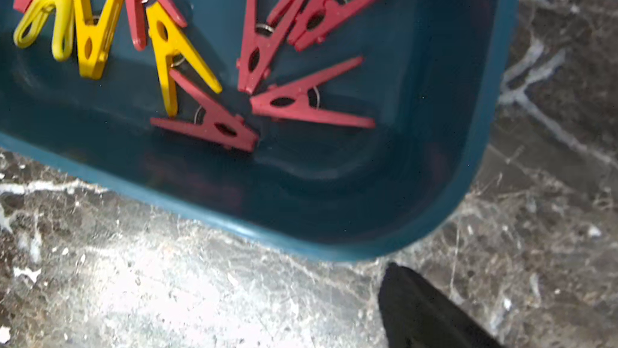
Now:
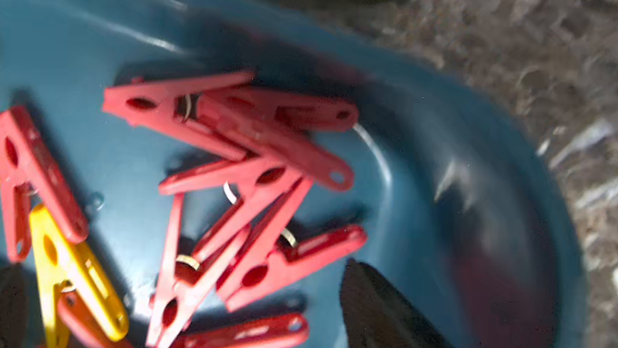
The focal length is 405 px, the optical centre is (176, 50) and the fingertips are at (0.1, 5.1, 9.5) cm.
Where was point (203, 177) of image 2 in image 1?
out of view
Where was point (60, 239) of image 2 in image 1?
[170, 23]
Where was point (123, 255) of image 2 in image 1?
[216, 42]
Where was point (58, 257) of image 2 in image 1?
[169, 36]
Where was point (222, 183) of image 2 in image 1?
out of view
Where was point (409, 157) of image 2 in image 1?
out of view
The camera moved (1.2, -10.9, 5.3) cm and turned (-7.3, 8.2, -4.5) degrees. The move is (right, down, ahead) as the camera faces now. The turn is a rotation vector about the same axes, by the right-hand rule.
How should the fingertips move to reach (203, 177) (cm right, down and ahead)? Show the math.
Match in image 1: out of view, so can't triangulate
Depth by eye ≈ 14.8 cm
Right of the camera ≈ 1.0 cm
Down from the camera ≈ 4.3 cm
From the fingertips = (right, down, depth) - fingertips = (1.0, 4.3, 14.8) - (0.1, 5.1, 9.5) = (0.9, -0.8, 5.3) cm
Between the fingers? no
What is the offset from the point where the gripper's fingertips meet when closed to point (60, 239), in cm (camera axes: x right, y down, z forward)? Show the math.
Match in image 1: (170, 23)
Lens distortion: small
Corrected for the turn = (170, 23) rotated by (7.3, -8.2, 4.5) degrees = (115, -33)
Parallax in y = -33 - 239 = -272 px
Pixels from centre = -33 - 50 = -83 px
Depth = (focal length · move down - pixels from centre · move ahead) / parallax = (405 · (-10.9) - (-83) · 5.3) / (-272) = (-4414.5 - (-439.9)) / (-272) = -3974.6 / (-272) = 14.6 cm
Right of the camera ≈ -4.2 cm
Down from the camera ≈ 6.3 cm
From the fingertips = (right, down, depth) - fingertips = (-4.2, 6.3, 14.6) - (0.1, 5.1, 9.5) = (-4.3, 1.2, 5.1) cm
Between the fingers? no
